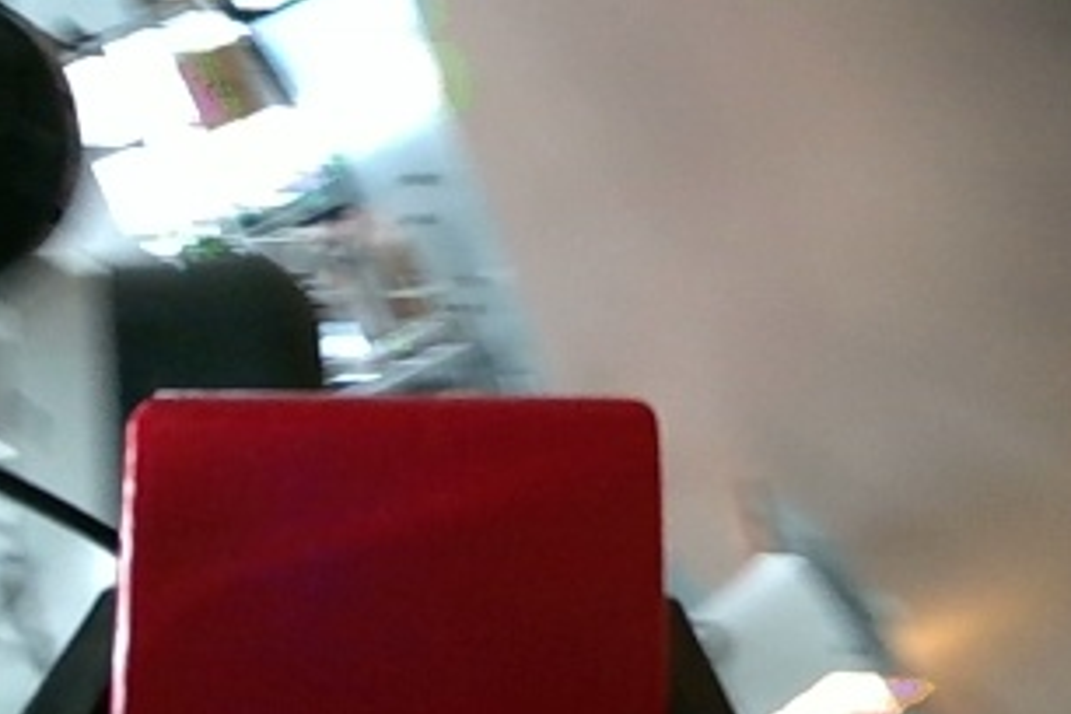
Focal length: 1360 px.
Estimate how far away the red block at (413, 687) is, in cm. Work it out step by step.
True size ≈ 4.8 cm
Opposite edges: (116, 684), (665, 690)
Size in the image = √((665 − 116)² + (690 − 684)²) = 549 px
Depth = focal length × true size / size in the image = 1360 × 4.8 / 549 = 11.9 cm
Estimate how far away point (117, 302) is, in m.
0.26
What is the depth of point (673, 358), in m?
1.14
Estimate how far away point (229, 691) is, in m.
0.12
